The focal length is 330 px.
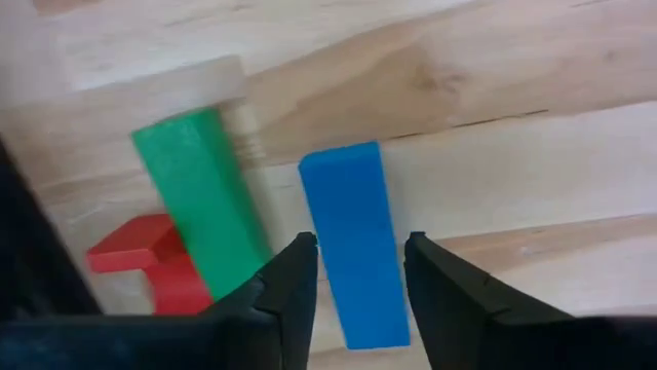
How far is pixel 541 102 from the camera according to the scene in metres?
0.114

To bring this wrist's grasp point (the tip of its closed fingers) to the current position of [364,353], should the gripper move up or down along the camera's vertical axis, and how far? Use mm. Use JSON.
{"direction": "down", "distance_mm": 66}

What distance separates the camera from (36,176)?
148mm

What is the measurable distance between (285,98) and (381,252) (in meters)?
0.066

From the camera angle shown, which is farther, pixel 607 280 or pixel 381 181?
pixel 607 280

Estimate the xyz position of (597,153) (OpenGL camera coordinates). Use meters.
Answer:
(0.096, 0.012, -0.119)

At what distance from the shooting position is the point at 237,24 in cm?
11.4

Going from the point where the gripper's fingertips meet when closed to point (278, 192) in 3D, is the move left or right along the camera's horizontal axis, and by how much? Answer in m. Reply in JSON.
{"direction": "left", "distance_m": 0.032}

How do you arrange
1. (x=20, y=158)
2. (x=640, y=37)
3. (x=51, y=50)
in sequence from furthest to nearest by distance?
(x=20, y=158) > (x=51, y=50) > (x=640, y=37)

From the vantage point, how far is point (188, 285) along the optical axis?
0.484 ft

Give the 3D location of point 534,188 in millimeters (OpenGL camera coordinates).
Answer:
(78, 0, -127)

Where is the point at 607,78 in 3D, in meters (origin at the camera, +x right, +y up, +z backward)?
(0.092, 0.036, -0.109)

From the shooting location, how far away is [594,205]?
0.416 feet

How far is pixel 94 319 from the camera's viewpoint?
3.6 centimetres

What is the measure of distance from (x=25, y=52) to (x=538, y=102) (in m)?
0.191

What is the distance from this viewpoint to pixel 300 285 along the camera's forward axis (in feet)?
0.240

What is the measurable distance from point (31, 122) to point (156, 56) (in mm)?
67

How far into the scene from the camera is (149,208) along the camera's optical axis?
0.149 m

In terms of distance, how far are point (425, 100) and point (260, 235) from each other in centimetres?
8.5

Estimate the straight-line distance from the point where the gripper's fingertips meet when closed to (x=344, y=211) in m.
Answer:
0.013

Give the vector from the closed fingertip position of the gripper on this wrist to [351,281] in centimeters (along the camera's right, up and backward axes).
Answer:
(-0.3, -1.4, -1.0)

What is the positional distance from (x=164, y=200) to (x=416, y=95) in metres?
0.103

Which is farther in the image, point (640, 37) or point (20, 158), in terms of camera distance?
point (20, 158)

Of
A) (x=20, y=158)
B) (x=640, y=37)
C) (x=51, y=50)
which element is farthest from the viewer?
(x=20, y=158)

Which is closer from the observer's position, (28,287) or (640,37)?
(640,37)

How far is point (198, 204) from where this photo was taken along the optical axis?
5.03 inches

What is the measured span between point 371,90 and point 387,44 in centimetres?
1.6
